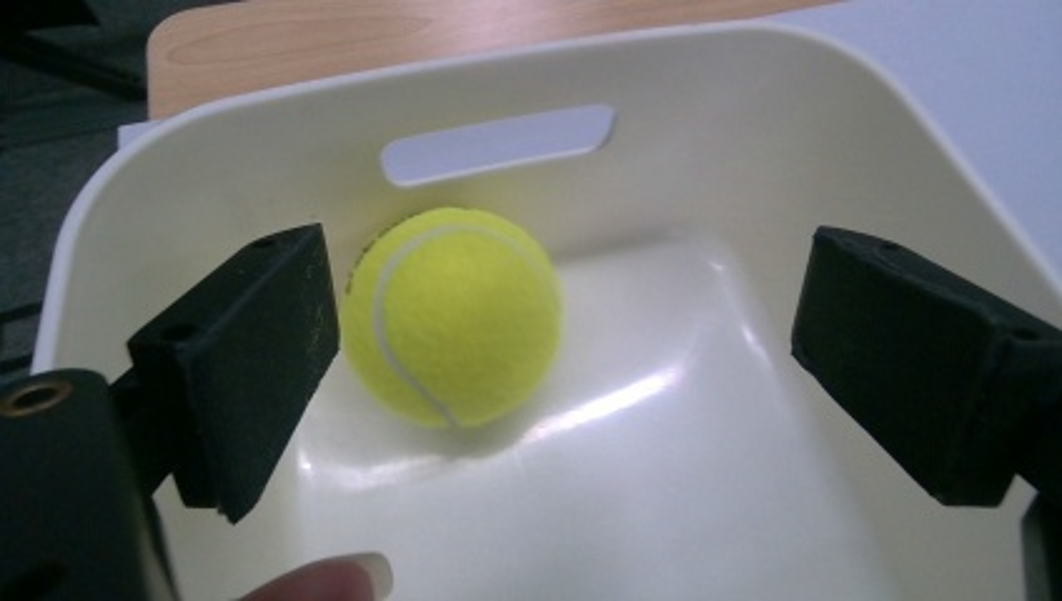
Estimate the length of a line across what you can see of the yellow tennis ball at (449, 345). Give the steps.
Real size ≈ 6.2 cm
Edge pixels: (449, 209), (449, 424)
Apparent size = 424 - 209 = 215 px
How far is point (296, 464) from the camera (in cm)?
18.0
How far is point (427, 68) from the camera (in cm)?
13.5
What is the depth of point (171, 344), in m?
0.062
